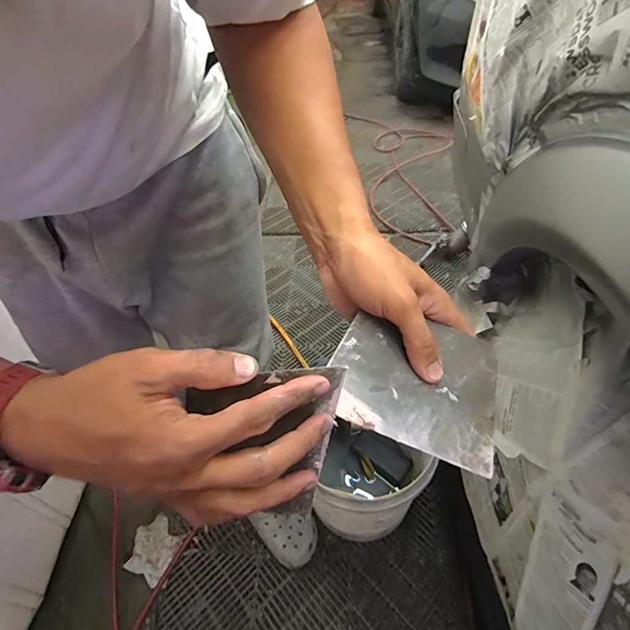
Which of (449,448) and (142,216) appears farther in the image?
(142,216)

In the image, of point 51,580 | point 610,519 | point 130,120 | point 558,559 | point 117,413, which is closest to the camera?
point 117,413

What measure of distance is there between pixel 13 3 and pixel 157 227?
35.1 centimetres

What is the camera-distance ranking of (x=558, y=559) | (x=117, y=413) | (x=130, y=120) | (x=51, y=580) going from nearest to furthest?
(x=117, y=413)
(x=130, y=120)
(x=558, y=559)
(x=51, y=580)

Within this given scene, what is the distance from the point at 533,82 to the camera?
21.28 inches

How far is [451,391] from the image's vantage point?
1.012 ft

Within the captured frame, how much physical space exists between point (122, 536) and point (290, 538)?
1.344ft

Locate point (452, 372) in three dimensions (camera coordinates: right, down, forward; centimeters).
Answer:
(10.7, 4.5, 31.2)

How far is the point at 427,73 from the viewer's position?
2.311 metres

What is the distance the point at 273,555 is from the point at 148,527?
31.7 cm

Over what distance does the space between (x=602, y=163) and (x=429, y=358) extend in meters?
0.289

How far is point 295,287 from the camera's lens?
1519 mm

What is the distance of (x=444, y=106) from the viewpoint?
2289mm

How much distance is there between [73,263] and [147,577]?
77.6 centimetres

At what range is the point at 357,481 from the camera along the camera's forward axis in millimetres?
930

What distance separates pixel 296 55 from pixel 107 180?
0.213 m

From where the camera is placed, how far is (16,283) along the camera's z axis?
510 mm

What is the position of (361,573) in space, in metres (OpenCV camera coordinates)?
(0.104, 0.575, 0.891)

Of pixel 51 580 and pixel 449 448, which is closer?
pixel 449 448

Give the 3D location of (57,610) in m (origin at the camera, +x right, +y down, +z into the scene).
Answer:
(-0.556, 0.638, 0.864)

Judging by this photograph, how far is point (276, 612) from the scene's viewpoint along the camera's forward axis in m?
0.847

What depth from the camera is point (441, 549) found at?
90.2 cm

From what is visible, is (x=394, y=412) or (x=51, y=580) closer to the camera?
(x=394, y=412)
